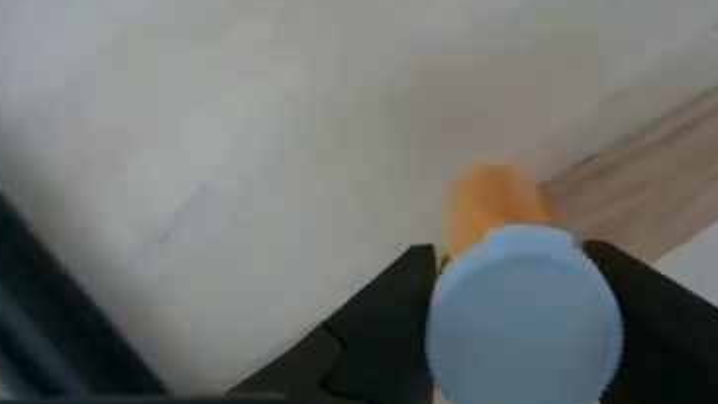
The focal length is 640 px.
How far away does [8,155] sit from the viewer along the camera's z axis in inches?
7.21

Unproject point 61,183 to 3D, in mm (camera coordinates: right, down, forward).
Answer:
(-79, -5, 183)

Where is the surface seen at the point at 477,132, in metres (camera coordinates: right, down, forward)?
(0.030, -0.018, 0.158)

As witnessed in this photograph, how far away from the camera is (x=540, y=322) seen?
0.270 feet

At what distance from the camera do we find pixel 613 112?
15.0 cm

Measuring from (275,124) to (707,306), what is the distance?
0.117m

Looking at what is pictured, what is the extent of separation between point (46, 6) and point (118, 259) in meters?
0.069

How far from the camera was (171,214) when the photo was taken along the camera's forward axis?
0.179 meters

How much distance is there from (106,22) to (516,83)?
0.105 m

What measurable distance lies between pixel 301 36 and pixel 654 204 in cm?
9.9

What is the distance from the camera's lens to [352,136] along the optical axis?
0.538 ft

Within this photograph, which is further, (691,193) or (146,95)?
(146,95)

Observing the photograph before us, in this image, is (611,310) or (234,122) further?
(234,122)

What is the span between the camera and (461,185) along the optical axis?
150 mm

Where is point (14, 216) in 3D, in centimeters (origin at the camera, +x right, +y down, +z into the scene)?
(-9.2, 0.4, 18.6)

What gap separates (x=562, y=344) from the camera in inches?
3.23

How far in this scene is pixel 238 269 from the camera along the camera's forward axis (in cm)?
18.0

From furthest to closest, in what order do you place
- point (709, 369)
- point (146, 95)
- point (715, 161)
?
point (146, 95), point (715, 161), point (709, 369)

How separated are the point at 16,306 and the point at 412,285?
13.0 centimetres

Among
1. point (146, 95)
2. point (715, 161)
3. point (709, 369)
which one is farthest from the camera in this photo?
point (146, 95)

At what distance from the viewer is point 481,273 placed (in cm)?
8.3

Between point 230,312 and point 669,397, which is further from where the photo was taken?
point 230,312

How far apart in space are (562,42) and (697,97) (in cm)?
3.6
